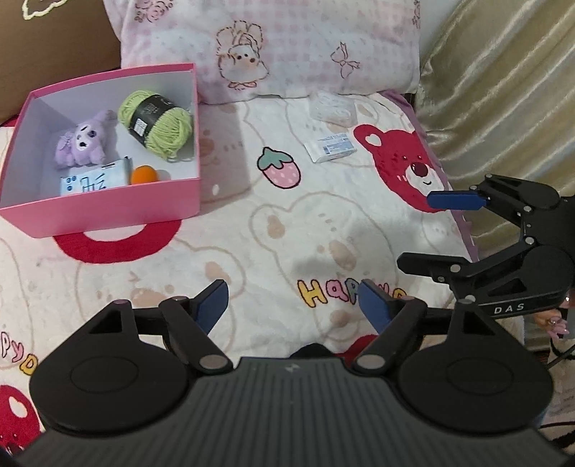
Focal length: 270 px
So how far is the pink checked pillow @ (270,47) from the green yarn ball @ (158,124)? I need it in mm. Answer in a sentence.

I'd say 241 mm.

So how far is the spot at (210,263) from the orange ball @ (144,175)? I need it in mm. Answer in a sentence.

I'd say 152 mm.

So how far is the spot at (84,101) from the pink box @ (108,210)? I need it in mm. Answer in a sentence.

I'd say 212 mm.

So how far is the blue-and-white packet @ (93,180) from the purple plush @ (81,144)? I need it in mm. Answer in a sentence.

I'd say 67 mm.

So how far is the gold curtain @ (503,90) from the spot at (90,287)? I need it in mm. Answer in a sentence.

I'd say 1093 mm.

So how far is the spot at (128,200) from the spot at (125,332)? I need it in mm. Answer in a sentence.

I'd say 243 mm.

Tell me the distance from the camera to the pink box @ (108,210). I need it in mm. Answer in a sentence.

I'd estimate 268 mm.

